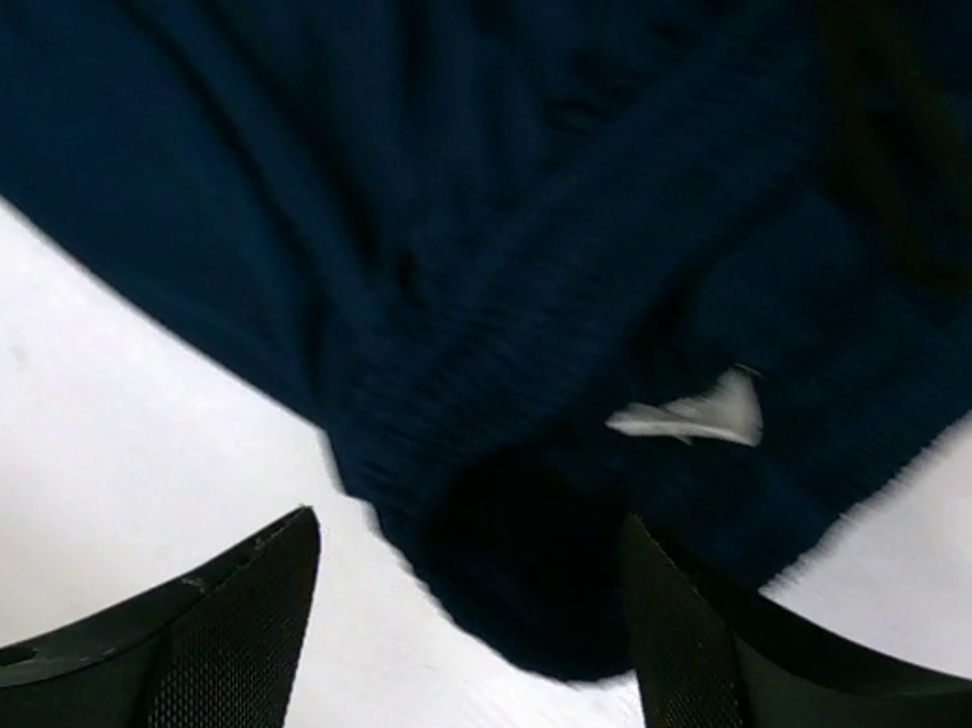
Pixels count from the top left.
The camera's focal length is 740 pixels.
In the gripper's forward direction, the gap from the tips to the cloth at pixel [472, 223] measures 7.0 centimeters.
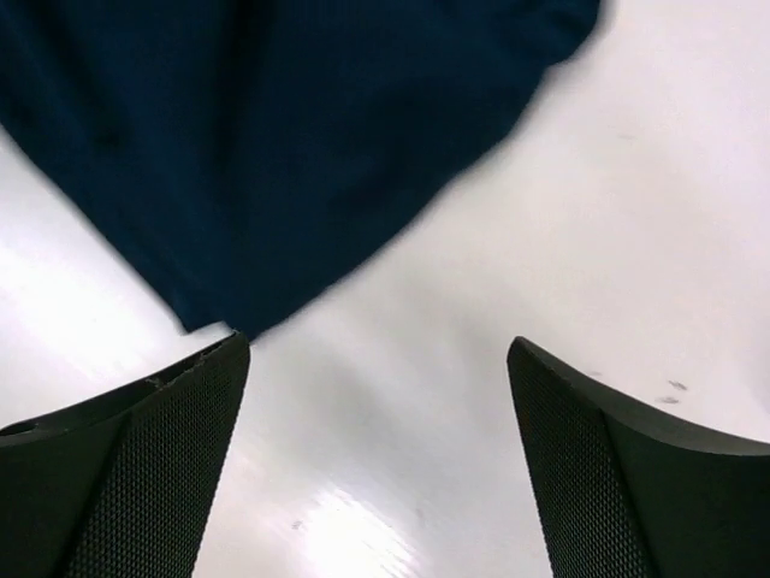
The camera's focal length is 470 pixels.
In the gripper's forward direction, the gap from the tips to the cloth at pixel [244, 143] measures 10.8 centimeters.
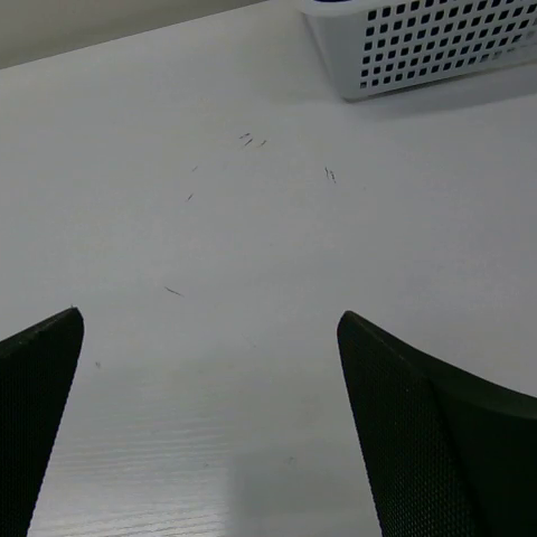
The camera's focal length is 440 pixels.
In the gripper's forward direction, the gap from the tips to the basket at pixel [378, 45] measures 28.3 centimeters.
